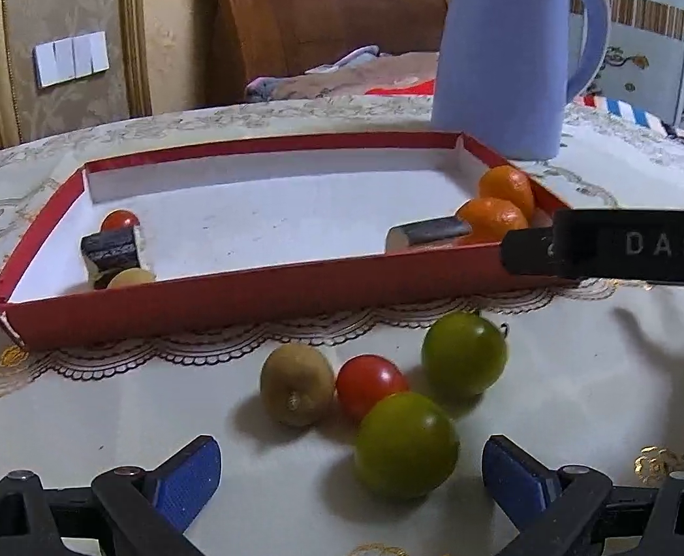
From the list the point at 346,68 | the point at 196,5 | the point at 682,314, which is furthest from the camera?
the point at 346,68

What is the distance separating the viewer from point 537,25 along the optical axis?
414 millimetres

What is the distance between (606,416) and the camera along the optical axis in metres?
0.18

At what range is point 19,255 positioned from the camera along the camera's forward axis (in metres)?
0.23

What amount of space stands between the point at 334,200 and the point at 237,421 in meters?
0.20

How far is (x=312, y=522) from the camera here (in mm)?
140

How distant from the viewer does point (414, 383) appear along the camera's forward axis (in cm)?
19.6

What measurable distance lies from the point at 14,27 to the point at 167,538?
39.25 inches

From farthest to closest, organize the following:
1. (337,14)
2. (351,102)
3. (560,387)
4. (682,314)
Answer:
(337,14), (351,102), (682,314), (560,387)

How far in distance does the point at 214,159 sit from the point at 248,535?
0.962ft

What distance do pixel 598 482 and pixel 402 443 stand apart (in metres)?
0.07

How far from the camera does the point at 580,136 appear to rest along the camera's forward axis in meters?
0.59

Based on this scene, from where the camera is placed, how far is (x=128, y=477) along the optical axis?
0.301 feet

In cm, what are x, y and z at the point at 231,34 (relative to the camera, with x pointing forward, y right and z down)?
(113.0, -28.4, -63.0)

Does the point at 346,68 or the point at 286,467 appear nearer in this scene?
the point at 286,467

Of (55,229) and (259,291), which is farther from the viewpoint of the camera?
(55,229)

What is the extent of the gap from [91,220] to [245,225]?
12.3 centimetres

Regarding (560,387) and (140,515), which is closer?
(140,515)

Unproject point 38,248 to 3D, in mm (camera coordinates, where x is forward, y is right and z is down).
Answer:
(250, -179, -21)

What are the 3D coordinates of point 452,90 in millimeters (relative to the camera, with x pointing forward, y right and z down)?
(478, 114, -198)

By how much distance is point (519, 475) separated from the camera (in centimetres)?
10.9

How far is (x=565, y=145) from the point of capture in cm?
53.4

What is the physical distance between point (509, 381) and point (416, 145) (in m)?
0.25
